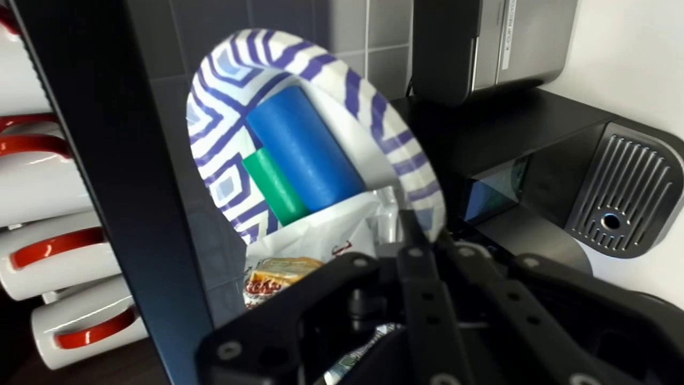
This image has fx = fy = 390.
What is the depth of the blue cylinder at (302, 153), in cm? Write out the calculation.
Actual span: about 3.2 cm
Opposite edges: (280, 168), (332, 134)
Span in the image = sqrt((332 - 280)^2 + (168 - 134)^2) = 62 px
Depth = focal length * actual span / span in the image = 390 * 3.2 / 62 = 20.1 cm
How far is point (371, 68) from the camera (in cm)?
72.3
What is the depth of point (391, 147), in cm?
13.3
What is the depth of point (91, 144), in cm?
22.4
